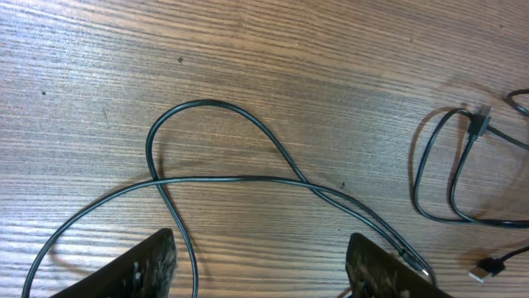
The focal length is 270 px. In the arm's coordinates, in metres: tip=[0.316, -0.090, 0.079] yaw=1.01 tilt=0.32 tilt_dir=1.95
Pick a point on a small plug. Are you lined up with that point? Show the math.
Small plug: at (489, 267)
Where the gripper would land: (237, 173)
Gap right in the image ≈ 0.236 m
Gap up in the image ≈ -0.102 m
Image right, in the arm's axes = (cos(yaw), sin(yaw)) = (cos(1.01), sin(1.01)) = (0.532, 0.847)
Image up, in the arm's axes = (-sin(yaw), cos(yaw)) = (-0.847, 0.532)
Move = gap right × image right + gap up × image up = 0.236 × (0.532, 0.847) + (-0.102) × (-0.847, 0.532) = (0.212, 0.146) m
Goal = tip + move = (0.316, -0.090) + (0.212, 0.146) = (0.528, 0.056) m
Length of the move = √(0.212² + 0.146²) = 0.257 m
Lined up (within 0.02 m)? 0.257 ≥ 0.02, so no
